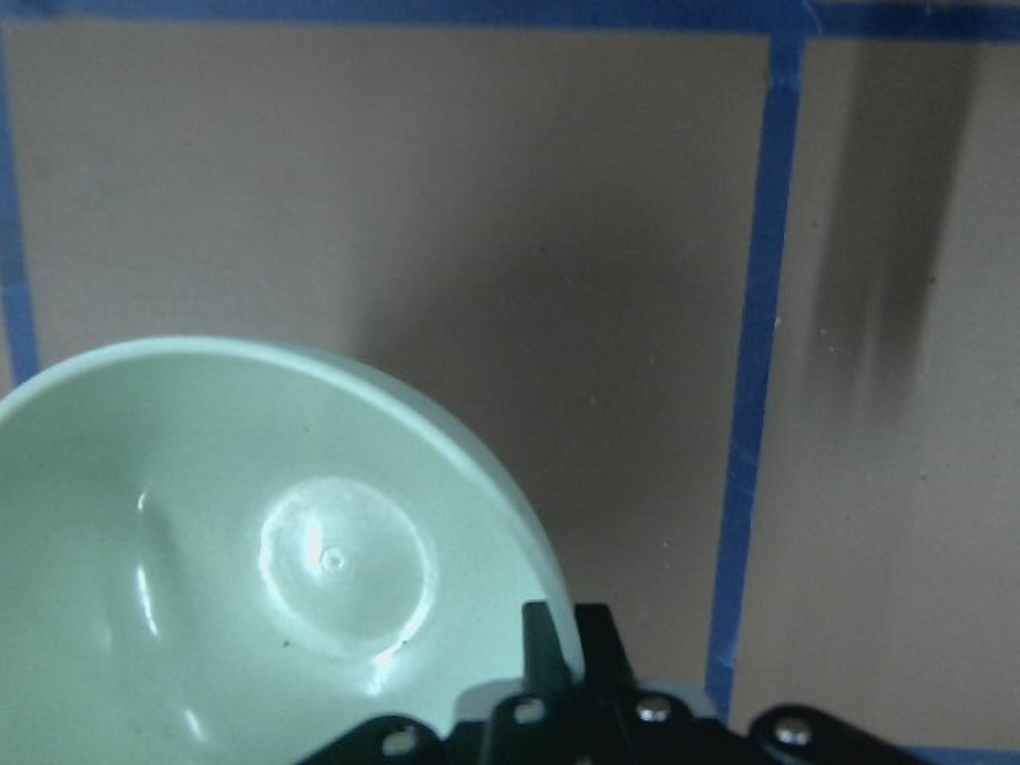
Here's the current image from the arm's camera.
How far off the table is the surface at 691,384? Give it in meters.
0.00

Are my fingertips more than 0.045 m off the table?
yes

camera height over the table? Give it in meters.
0.23

